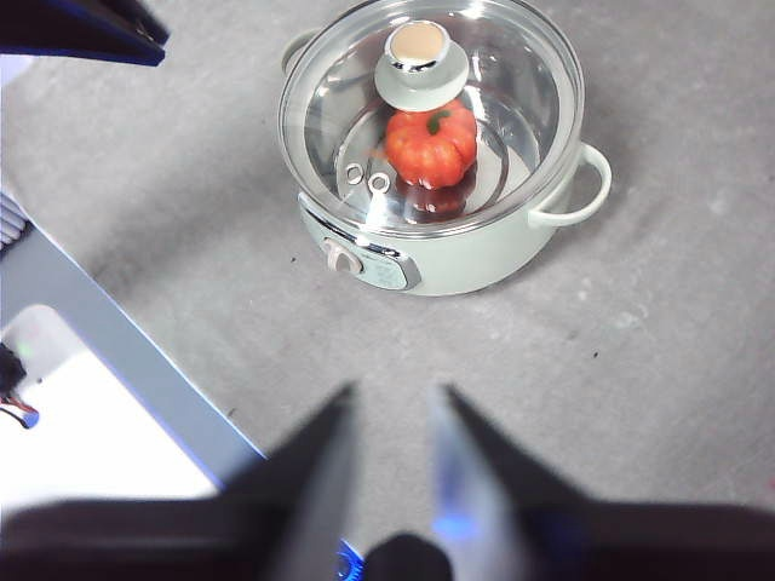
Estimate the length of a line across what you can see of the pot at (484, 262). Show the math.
True span ~ 22.5 cm
Edge pixels: (297, 182), (584, 97)
Apparent span = sqrt((584 - 297)**2 + (182 - 97)**2) = 299 px
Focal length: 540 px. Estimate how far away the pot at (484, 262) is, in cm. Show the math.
Depth = focal length * true span / apparent span = 540 * 22.5 / 299 = 40.6 cm
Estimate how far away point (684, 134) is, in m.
0.543
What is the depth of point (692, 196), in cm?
51.7
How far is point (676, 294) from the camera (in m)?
0.485
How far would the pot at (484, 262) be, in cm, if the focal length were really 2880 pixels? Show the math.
Depth = focal length * true span / apparent span = 2880 * 22.5 / 299 = 216.7 cm
